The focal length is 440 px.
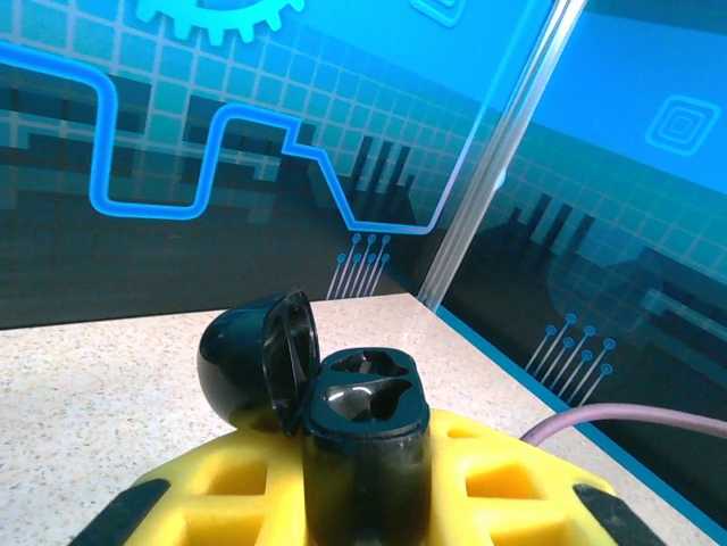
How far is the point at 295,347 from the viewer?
0.088 meters

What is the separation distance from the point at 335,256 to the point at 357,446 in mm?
697

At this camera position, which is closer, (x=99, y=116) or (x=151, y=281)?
(x=99, y=116)

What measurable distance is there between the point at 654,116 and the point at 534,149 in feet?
0.636

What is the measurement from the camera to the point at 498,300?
88.3 cm

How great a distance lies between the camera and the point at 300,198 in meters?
0.649

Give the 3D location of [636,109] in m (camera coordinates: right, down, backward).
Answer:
(0.434, -0.258, -0.694)

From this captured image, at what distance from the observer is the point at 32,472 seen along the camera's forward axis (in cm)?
36.1

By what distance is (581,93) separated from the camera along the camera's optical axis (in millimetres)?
754

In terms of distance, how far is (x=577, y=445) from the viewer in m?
0.669

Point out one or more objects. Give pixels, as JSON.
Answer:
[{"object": "open black charging case", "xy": [361, 415]}]

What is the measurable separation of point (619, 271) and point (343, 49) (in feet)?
1.811

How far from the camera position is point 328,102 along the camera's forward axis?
1.954 ft

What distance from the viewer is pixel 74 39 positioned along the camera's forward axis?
0.398 metres

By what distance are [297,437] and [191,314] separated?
596 mm

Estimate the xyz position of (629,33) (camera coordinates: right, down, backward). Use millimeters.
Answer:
(424, -380, -696)

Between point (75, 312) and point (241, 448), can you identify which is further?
point (75, 312)

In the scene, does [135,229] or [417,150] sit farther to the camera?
[417,150]
